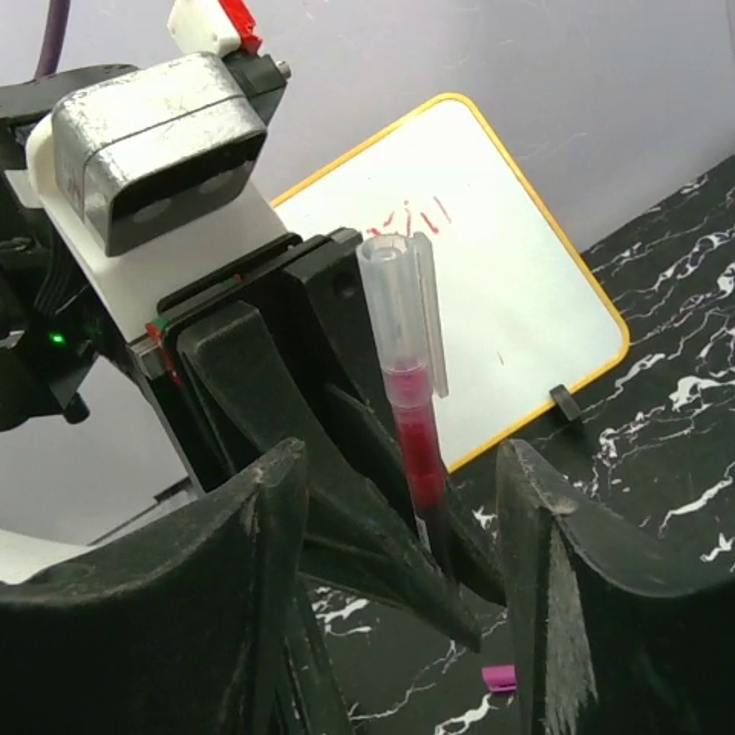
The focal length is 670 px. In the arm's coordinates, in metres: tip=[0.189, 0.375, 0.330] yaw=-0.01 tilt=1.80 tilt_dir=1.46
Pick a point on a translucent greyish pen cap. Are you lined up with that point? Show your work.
Translucent greyish pen cap: pixel (394, 259)
Where the gripper would land, going straight down: below the image
Error right in the image ≈ 0.017 m
Error up in the image ≈ 0.010 m
Image right, in the arm's axes = (cos(yaw), sin(yaw)) = (cos(-0.01), sin(-0.01)) = (1.000, -0.010)
Image up, in the arm's axes = (-sin(yaw), cos(yaw)) = (0.010, 1.000)
Move = error right * image right + error up * image up = 0.017 * (1.000, -0.010) + 0.010 * (0.010, 1.000) = (0.017, 0.010) m
New position = tip + move = (0.189, 0.375) + (0.017, 0.010) = (0.206, 0.385) m
Length of the move = sqrt(0.017^2 + 0.010^2) = 0.01972 m
Lined up (within 0.02 m)? 0.01972 < 0.02, so yes
